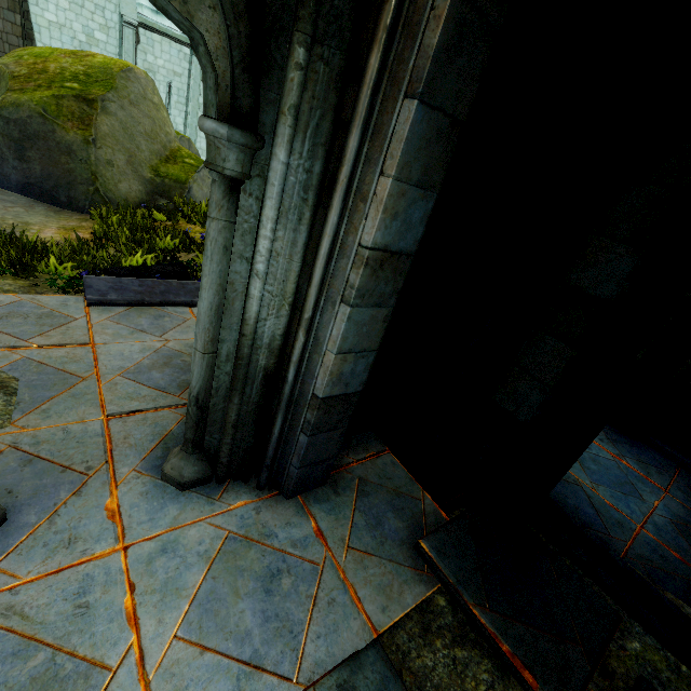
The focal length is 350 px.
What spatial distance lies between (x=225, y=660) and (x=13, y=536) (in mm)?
1331

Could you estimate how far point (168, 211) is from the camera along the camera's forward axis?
7695 millimetres

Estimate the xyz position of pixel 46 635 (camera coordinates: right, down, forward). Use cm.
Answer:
(-138, 134, 160)

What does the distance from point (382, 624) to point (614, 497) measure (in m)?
3.32

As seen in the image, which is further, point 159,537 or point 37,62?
point 37,62

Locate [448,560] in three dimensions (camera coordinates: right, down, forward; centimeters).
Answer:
(71, 148, 237)

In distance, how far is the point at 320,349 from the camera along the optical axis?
6.67 feet

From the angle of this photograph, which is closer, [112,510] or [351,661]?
[351,661]

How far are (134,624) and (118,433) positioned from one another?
1.36 m

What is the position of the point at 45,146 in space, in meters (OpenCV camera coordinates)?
(-6.72, -4.47, 7.75)

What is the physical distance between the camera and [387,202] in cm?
162

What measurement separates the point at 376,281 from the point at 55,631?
2281 millimetres

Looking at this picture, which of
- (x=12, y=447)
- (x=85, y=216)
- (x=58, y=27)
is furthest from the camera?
(x=58, y=27)

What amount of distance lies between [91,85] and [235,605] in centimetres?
1205

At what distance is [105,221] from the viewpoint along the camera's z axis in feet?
21.7

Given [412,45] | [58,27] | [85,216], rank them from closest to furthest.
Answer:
1. [412,45]
2. [85,216]
3. [58,27]

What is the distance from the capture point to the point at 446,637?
2102 mm

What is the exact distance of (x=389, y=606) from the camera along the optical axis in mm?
2121

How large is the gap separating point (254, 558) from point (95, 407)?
5.87 ft

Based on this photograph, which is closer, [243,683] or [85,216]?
[243,683]

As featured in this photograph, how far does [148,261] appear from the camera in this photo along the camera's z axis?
222 inches

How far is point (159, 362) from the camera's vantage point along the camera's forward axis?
3.46m

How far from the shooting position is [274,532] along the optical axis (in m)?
2.32
